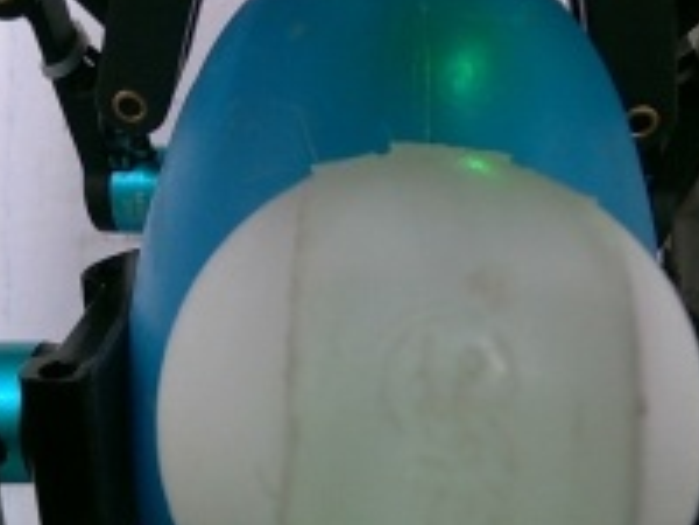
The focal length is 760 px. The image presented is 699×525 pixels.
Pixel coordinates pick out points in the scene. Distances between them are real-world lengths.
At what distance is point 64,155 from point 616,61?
28.7 cm

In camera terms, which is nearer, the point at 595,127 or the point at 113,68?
the point at 595,127

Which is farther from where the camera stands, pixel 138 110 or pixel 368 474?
pixel 138 110

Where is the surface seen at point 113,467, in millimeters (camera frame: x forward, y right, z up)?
(82, -26, -23)

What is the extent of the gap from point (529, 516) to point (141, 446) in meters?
0.05

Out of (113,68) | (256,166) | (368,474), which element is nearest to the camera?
(368,474)

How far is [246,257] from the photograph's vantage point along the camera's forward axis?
0.07 meters

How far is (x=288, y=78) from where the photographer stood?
0.264 ft

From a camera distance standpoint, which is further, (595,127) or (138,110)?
(138,110)

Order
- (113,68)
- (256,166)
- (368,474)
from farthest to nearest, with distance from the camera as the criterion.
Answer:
(113,68), (256,166), (368,474)

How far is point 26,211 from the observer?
0.34m

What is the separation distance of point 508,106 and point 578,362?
0.03 meters

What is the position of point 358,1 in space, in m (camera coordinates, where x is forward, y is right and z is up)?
(0.083, 0.001, 0.028)

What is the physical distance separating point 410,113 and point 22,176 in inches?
12.22

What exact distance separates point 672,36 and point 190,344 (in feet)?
0.28

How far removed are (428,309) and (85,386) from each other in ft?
0.13

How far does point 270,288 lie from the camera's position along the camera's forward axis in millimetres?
63

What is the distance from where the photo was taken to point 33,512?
0.33 metres

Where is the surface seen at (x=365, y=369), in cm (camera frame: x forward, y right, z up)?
(5.4, 0.1, -0.8)

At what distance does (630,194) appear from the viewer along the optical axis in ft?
0.27

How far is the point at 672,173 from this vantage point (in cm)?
13.0

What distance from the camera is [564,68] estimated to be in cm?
8.2

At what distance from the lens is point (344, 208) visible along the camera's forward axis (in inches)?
2.39
